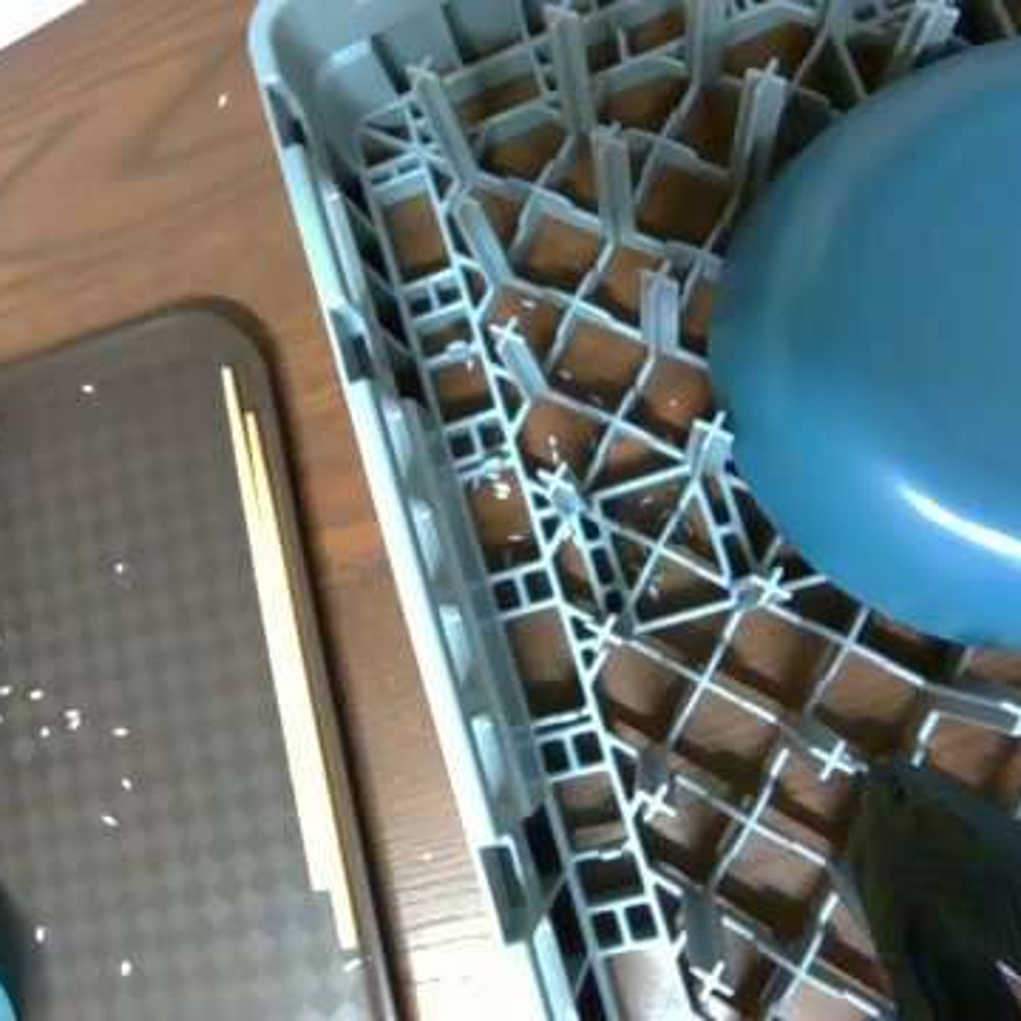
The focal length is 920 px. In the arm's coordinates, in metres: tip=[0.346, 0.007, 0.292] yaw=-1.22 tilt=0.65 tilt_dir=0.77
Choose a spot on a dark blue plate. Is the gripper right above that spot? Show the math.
Dark blue plate: at (1008, 330)
Going straight down, the gripper lands at: (598, 701)
Offset right in the picture ≈ 0.124 m
Offset up in the picture ≈ 0.110 m
Picture right, in the arm's axes = (cos(yaw), sin(yaw)) = (cos(-1.22), sin(-1.22)) = (0.344, -0.939)
Picture up, in the arm's axes = (-sin(yaw), cos(yaw)) = (0.939, 0.344)
Move = offset right * picture right + offset up * picture up = 0.124 * (0.344, -0.939) + 0.110 * (0.939, 0.344) = (0.146, -0.079) m
Goal = tip + move = (0.346, 0.007) + (0.146, -0.079) = (0.492, -0.072) m
Length of the move = sqrt(0.146^2 + (-0.079)^2) = 0.166 m
Lined up (within 0.02 m)? 0.166 >= 0.02, so no
